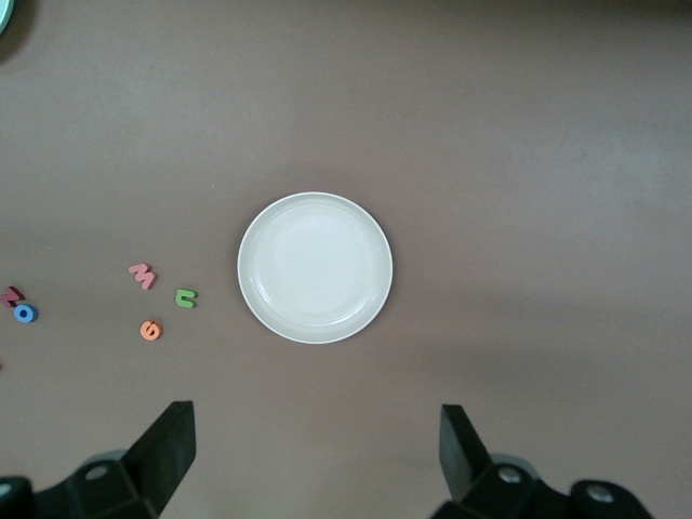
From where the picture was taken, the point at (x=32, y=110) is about 53.0 centimetres away.
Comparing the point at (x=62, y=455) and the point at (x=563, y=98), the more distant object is the point at (x=62, y=455).
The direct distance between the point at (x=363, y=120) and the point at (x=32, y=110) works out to 42.3 centimetres.
